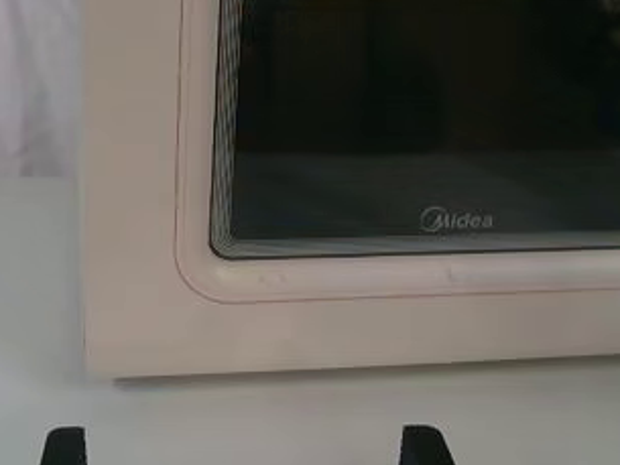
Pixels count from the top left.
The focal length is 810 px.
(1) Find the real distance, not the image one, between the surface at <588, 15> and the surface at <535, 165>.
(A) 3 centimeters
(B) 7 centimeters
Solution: B
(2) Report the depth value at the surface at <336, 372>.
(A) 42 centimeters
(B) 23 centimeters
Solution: A
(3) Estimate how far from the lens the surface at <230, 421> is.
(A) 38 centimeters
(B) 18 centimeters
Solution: A
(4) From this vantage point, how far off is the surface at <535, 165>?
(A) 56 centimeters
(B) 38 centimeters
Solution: B
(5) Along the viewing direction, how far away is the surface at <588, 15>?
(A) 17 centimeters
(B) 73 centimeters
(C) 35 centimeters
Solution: C
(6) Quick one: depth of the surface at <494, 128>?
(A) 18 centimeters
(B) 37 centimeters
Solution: B
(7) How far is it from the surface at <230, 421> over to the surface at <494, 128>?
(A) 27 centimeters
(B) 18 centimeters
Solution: B
